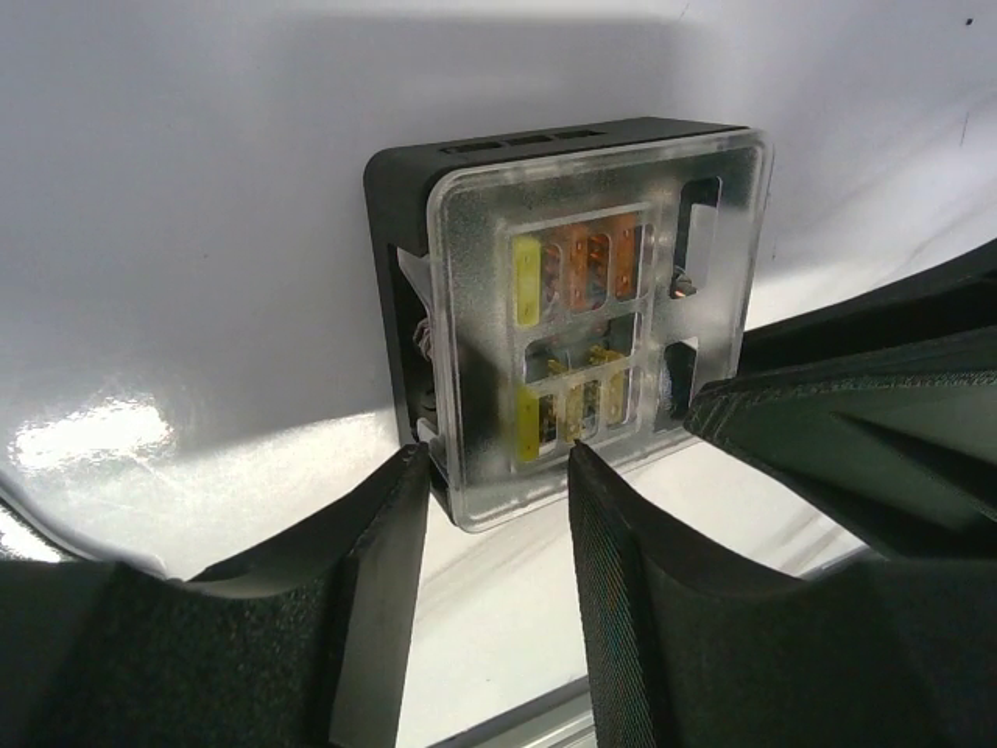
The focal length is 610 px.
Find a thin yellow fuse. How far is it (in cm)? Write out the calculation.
Location: (524, 245)
Edges: (527, 236), (527, 326)
Span in pixels = 326 - 236 = 90 px
Actual span ≈ 1.9 cm
Depth = focal length · actual span / span in pixels = 610 · 1.9 / 90 = 12.9 cm
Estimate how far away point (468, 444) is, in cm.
13.5
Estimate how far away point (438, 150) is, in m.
0.128
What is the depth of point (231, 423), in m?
0.145
